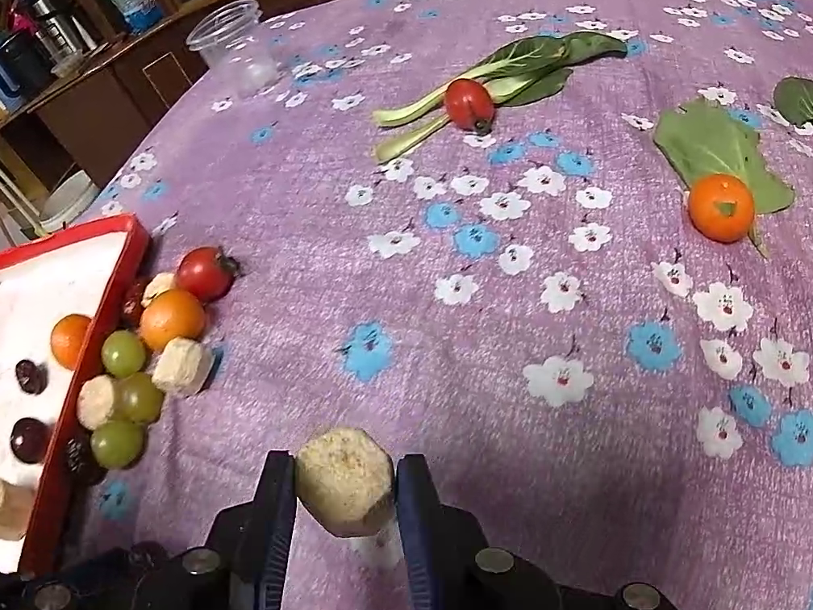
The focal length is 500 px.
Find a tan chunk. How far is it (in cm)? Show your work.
Location: (344, 470)
Endpoints: (343, 427), (343, 536)
Apparent size = 536 - 427 = 109 px
True size: about 2.8 cm
Distance = focal length * true size / apparent size = 500 * 2.8 / 109 = 12.8 cm
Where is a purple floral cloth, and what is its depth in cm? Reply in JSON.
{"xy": [649, 402], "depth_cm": 15.8}
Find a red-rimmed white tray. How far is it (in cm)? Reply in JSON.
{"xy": [17, 292], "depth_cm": 36.3}
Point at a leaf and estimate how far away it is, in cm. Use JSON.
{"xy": [698, 135], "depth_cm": 20.7}
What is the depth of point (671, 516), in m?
0.13
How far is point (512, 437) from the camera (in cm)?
17.3
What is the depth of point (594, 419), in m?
0.16
